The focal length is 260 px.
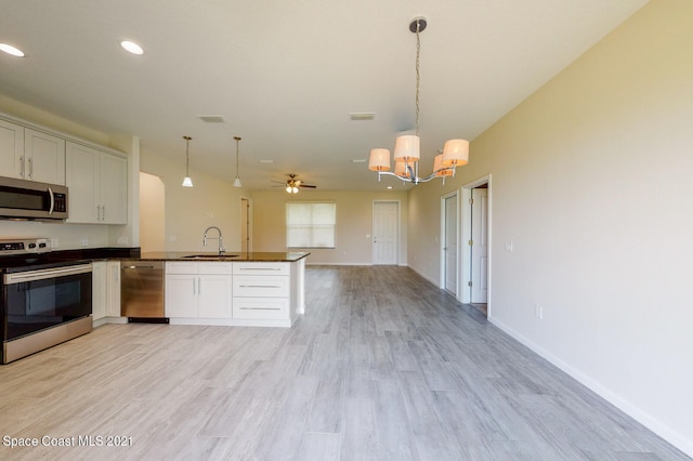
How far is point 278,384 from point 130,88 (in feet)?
10.8

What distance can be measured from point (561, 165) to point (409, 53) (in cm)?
174

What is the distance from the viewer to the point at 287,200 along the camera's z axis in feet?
31.0

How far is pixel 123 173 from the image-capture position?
4.02m

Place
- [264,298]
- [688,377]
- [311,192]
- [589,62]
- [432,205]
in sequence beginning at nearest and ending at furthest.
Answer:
1. [688,377]
2. [589,62]
3. [264,298]
4. [432,205]
5. [311,192]

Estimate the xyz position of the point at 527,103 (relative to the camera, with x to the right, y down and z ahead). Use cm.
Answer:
(201, -141, 293)

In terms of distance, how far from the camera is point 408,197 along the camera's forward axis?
9.17m

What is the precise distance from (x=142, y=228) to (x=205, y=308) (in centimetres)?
306

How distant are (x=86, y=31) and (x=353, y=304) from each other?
4.38 metres

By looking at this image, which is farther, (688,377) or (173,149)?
(173,149)

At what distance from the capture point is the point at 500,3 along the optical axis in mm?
1706

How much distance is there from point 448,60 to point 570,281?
7.35 feet

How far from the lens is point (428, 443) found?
162cm

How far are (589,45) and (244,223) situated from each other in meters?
9.08

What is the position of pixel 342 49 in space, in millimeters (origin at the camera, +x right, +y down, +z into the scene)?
(-31, -1471, 2145)

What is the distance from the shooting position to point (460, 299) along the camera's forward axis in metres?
4.82

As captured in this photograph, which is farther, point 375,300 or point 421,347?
point 375,300

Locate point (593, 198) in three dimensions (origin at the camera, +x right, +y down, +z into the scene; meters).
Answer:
(2.01, -0.26, 2.14)

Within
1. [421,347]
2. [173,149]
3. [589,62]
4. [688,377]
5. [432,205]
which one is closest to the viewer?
[688,377]

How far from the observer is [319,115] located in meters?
3.34

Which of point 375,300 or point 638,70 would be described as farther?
point 375,300

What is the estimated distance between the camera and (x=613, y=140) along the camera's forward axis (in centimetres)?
199

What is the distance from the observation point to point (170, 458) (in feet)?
4.90
